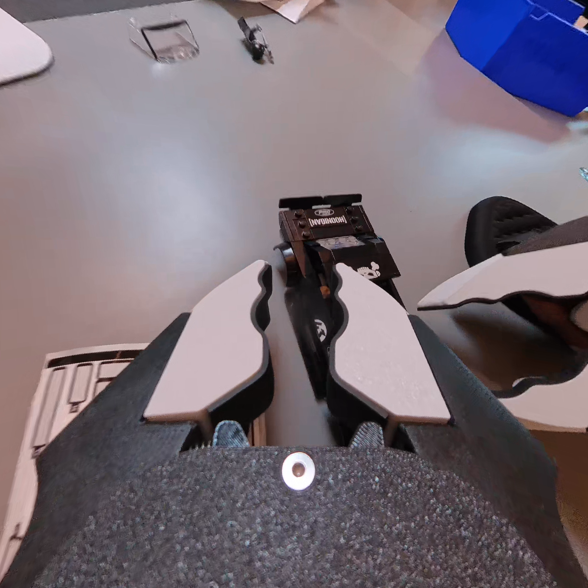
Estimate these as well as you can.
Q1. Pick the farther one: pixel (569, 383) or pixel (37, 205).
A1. pixel (37, 205)

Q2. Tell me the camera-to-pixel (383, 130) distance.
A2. about 0.29 m

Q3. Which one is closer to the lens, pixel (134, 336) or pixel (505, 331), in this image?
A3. pixel (134, 336)

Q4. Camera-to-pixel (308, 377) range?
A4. about 0.16 m

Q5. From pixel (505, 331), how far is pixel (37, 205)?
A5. about 0.34 m

